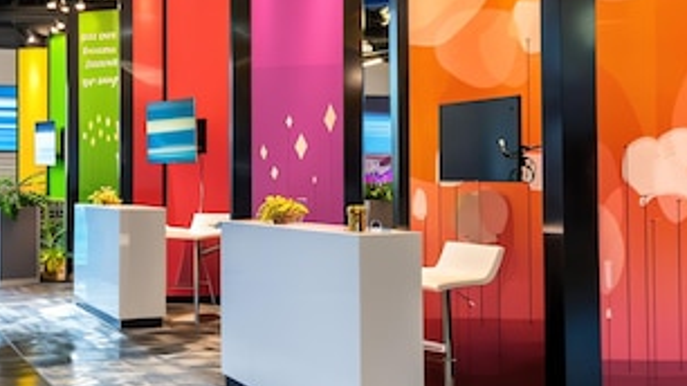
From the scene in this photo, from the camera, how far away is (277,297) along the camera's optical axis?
4779 millimetres

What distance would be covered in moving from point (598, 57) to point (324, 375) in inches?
72.9

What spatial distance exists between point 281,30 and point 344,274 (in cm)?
362

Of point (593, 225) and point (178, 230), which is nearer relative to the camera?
point (593, 225)

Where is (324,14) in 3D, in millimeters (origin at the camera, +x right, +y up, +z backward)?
(-148, 1375, -7111)

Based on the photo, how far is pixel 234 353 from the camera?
5.33m

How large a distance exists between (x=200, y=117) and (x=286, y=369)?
4.76 m

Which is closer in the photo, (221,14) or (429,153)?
(429,153)

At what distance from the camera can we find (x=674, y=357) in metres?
4.11

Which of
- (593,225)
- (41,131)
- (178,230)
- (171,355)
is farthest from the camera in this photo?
(41,131)

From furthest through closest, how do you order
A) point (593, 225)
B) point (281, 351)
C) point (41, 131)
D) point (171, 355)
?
point (41, 131) > point (171, 355) > point (281, 351) > point (593, 225)

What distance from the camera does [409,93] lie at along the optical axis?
5.14m

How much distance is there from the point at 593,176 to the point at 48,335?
15.4ft

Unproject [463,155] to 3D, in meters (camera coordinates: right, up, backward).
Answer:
(0.57, 0.18, -4.58)

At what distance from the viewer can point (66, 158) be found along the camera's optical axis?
1197cm

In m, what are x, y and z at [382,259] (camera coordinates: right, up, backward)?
(0.16, -0.28, -4.03)

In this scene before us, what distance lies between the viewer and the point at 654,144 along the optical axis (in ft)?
13.4

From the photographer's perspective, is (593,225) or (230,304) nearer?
(593,225)

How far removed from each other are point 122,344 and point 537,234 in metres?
3.24

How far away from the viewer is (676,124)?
409 cm

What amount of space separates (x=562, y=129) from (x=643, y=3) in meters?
0.65

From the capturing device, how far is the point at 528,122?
17.0ft

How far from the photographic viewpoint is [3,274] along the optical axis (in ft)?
34.3
